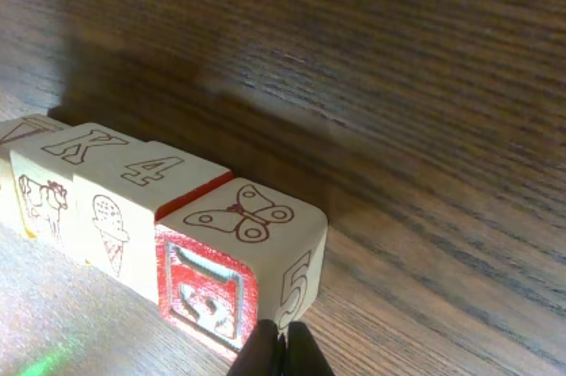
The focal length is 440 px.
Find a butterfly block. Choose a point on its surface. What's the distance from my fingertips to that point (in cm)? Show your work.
Where the fingertips would meet: at (278, 342), depth: about 9.5 cm
Butterfly block: at (243, 238), depth: about 9.7 cm
Forward = object depth - fingertip depth = 9.7 - 9.5 = 0.2 cm
Right of the fingertips: about -0.8 cm
Down from the fingertips: about -2.2 cm
Straight-line distance = sqrt(forward^2 + right^2 + down^2) = sqrt(0.2^2 + (-0.8)^2 + (-2.2)^2) = 2.3 cm
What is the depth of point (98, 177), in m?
0.113
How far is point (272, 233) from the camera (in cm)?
9.9
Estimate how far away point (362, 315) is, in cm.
11.6
